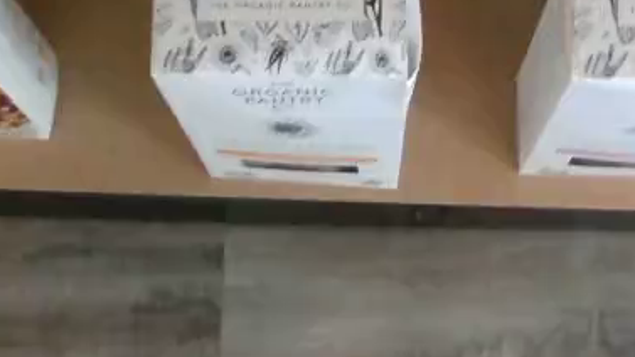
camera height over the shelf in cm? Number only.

63.1

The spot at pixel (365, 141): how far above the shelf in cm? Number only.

9.7

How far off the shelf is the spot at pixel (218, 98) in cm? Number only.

15.3

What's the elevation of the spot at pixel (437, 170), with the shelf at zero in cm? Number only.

0.0

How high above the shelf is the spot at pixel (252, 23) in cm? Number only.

18.7

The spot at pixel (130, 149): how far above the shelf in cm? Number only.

0.0

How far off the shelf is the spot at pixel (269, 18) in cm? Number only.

18.7

